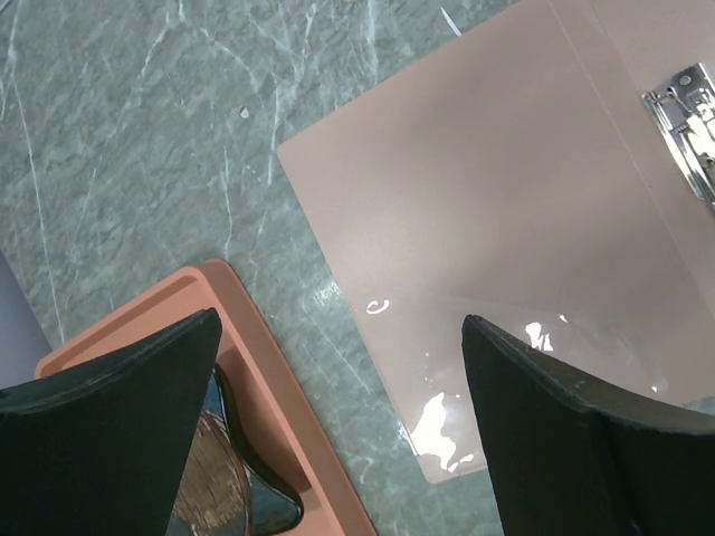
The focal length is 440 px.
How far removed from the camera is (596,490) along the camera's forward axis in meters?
0.07

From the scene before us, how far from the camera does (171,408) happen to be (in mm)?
112

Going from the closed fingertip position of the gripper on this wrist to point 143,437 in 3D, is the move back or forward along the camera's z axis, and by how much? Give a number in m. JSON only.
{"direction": "back", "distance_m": 0.051}

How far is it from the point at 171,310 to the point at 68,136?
0.729 ft

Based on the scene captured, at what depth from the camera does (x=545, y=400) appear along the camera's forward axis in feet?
0.28

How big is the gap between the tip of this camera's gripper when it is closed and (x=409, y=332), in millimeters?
210

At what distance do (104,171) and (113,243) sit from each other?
7.3cm

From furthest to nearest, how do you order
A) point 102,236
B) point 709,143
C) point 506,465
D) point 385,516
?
1. point 102,236
2. point 385,516
3. point 709,143
4. point 506,465

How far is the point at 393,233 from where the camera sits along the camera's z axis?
0.35 m

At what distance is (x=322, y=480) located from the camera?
13.56 inches

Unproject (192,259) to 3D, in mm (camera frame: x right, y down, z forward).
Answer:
(-153, -10, 408)

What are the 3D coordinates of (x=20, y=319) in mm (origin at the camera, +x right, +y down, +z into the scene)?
(-374, 55, 482)

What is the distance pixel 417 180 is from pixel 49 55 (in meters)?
0.41

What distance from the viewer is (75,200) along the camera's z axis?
17.59 inches

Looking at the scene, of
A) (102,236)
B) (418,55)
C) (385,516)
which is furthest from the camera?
(102,236)

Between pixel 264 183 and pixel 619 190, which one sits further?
pixel 264 183

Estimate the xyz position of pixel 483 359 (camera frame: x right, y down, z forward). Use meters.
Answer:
(0.036, 0.025, 0.125)

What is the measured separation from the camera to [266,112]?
1.242ft

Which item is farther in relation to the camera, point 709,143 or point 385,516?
point 385,516

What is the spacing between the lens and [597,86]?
0.30 m

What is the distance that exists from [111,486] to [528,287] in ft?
0.97

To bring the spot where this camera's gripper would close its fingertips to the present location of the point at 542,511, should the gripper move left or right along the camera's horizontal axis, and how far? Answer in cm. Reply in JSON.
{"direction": "right", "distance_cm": 4.3}

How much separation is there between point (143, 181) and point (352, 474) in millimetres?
333

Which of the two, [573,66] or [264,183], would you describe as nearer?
[573,66]

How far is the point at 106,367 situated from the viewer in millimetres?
93

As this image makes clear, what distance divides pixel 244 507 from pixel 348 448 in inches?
3.67

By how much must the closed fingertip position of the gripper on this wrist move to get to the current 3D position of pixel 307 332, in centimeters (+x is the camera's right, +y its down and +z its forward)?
(-3.6, 3.5, 22.8)
